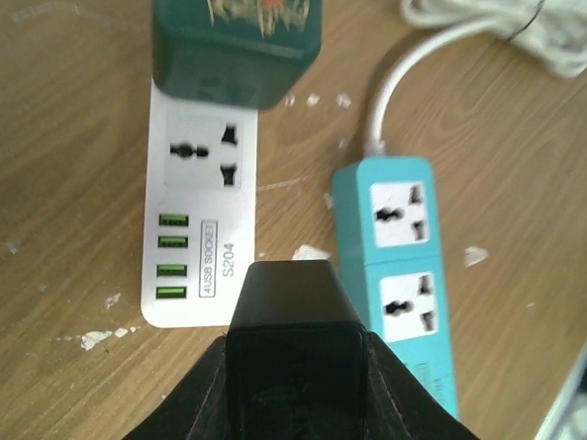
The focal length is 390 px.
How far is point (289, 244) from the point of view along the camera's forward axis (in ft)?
0.716

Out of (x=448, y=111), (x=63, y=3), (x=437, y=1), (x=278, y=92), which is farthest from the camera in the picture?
(x=448, y=111)

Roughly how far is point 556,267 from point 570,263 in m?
0.015

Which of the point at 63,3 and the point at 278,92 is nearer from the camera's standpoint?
the point at 278,92

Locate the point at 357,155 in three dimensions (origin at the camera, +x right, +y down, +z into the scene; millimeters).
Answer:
(39, -39, 237)

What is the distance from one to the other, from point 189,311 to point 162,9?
116 mm

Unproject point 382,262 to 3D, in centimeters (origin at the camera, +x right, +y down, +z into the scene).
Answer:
(4.6, 2.2, 20.2)

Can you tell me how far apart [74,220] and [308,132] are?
5.17 inches

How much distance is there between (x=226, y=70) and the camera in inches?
5.49

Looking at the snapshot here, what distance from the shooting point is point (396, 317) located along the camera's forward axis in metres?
0.203

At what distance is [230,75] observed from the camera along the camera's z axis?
14.4 cm

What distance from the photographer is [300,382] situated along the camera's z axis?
7.4 centimetres

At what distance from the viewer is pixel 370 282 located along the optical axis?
19.9 centimetres

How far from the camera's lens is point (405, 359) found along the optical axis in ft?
0.664

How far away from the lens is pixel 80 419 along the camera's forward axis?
17.8cm

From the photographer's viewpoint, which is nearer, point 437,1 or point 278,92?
point 278,92

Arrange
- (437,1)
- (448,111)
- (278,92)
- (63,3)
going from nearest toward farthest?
1. (278,92)
2. (63,3)
3. (437,1)
4. (448,111)

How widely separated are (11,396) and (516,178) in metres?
0.324

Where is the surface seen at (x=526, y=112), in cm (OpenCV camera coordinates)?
(17.5, -8.1, 28.7)

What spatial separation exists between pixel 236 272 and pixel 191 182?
0.148 ft

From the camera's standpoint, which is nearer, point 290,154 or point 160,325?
point 160,325

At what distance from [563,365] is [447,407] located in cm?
13.6

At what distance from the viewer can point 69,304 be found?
0.592 feet
